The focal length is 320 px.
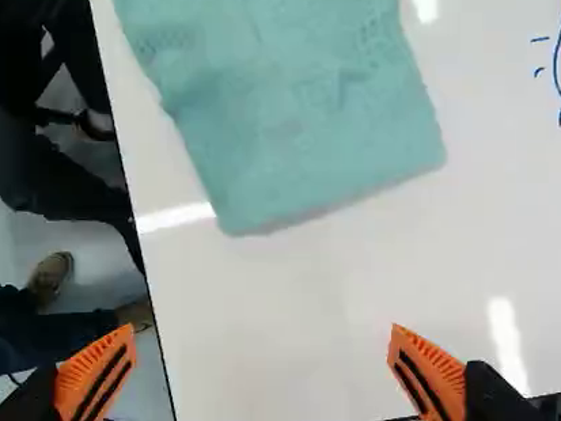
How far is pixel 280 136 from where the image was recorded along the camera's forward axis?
0.740 feet

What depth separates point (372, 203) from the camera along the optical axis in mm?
222

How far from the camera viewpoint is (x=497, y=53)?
0.234 metres

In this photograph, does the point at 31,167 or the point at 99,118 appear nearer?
the point at 31,167

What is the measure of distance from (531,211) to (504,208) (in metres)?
0.015

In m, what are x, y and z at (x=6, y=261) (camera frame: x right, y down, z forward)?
(-0.979, 0.177, 1.076)

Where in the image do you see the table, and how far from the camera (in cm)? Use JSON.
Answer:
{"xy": [279, 332], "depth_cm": 20.9}

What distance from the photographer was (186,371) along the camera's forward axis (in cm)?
21.0

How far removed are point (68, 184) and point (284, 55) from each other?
0.578 meters

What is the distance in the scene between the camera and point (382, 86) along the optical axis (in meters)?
0.228

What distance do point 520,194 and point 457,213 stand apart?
3.9 cm

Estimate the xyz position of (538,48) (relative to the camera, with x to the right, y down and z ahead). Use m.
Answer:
(0.163, -0.101, 0.233)

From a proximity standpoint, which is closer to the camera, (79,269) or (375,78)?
(375,78)

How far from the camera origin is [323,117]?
0.227 metres

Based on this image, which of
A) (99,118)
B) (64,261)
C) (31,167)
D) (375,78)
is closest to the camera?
(375,78)

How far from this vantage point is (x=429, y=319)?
0.662 ft

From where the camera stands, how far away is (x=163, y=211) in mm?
235

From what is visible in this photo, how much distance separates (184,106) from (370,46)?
128 mm
